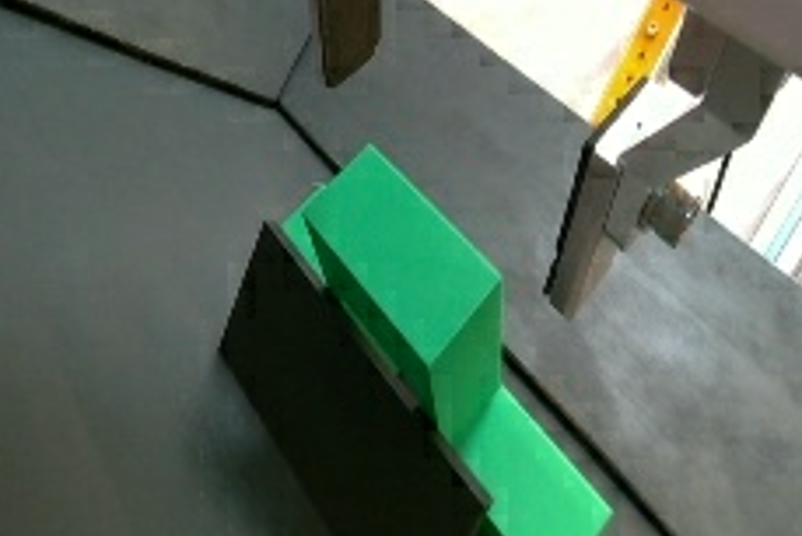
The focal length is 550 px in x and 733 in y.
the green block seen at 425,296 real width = 1.8 inches
